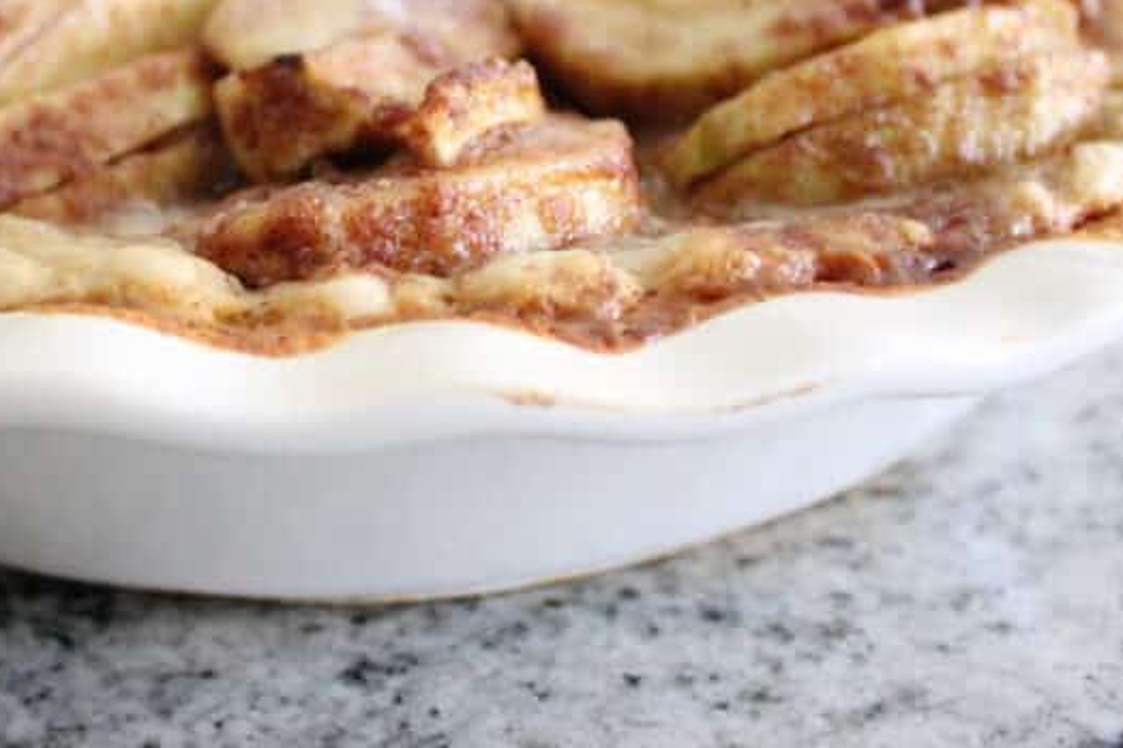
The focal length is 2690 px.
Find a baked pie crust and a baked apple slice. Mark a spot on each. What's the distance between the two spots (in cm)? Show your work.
Baked pie crust: at (371, 86), depth: about 35.8 cm
Baked apple slice: at (436, 208), depth: about 33.7 cm
Gap across the image: about 1.7 cm
Depth gap = 35.8 - 33.7 = 2.1 cm
Total distance = sqrt(gap across the image^2 + depth gap^2) = sqrt(1.7^2 + 2.1^2) = 2.7 cm
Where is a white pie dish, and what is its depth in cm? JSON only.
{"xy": [356, 404], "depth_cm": 29.7}
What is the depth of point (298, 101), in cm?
35.8
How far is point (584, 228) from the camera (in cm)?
34.5
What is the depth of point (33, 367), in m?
0.300
